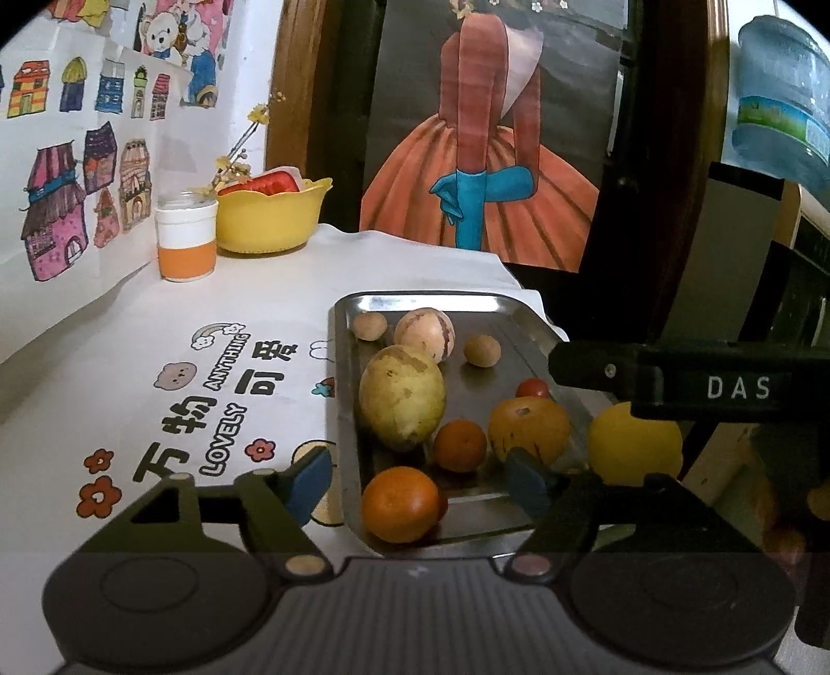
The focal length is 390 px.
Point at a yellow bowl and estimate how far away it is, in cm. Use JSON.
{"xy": [252, 221], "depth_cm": 44.4}
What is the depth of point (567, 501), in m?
0.08
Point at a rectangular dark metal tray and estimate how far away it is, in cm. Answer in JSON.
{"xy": [482, 521], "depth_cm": 18.3}
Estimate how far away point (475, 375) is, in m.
0.30
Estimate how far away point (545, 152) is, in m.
0.80
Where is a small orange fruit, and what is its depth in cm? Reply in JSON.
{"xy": [402, 500], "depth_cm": 14.6}
